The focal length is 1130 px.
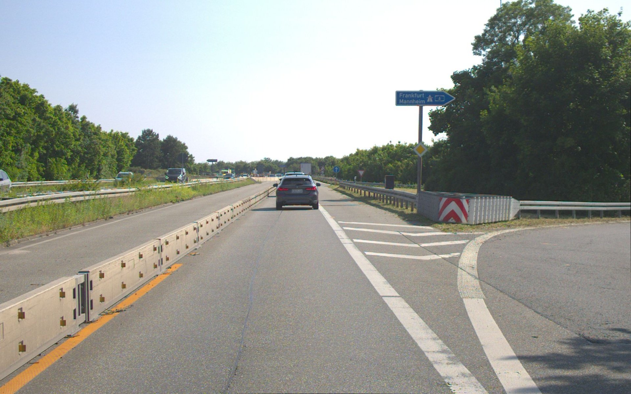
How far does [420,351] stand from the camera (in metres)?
9.90

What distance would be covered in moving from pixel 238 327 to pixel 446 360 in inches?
105

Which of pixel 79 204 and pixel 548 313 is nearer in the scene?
pixel 548 313

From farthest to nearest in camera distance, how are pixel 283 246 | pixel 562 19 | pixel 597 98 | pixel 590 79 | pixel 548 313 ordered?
pixel 562 19
pixel 597 98
pixel 590 79
pixel 283 246
pixel 548 313

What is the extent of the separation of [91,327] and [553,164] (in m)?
48.9

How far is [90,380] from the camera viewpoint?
27.7 ft

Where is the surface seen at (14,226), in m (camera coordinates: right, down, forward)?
(-6.66, 0.75, 25.11)

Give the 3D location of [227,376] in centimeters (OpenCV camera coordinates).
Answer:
(-65, 139, 856)

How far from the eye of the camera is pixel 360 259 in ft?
65.6

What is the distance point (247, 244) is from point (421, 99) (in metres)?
33.5

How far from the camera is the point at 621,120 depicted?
55.3m

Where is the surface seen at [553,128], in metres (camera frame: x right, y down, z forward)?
(12.96, -3.49, 60.85)

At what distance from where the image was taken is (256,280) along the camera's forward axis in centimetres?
1629

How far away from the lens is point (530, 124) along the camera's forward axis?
5935cm

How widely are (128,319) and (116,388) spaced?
3953 mm

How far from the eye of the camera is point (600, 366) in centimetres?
924

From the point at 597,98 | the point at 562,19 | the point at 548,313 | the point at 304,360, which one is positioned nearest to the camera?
the point at 304,360

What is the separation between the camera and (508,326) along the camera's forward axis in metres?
11.5

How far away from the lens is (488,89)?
234 ft

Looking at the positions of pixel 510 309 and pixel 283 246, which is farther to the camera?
pixel 283 246

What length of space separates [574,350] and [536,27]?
202ft

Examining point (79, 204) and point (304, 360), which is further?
point (79, 204)

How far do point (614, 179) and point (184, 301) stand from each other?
47504mm
